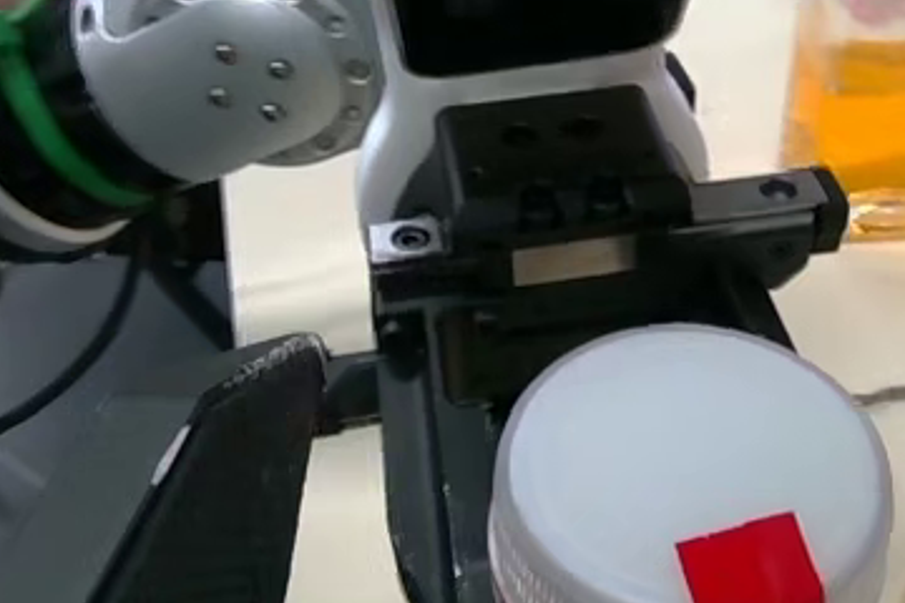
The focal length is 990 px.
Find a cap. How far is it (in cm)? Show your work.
Pixel: (695, 503)
Edges: (493, 510), (884, 564)
Apparent span = sqrt((884 - 493)^2 + (564 - 510)^2) = 395 px
Real span: about 3.5 cm
Depth = focal length * real span / apparent span = 990 * 3.5 / 395 = 8.8 cm
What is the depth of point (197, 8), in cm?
22.9
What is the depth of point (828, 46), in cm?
38.2
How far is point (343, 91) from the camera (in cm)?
24.8
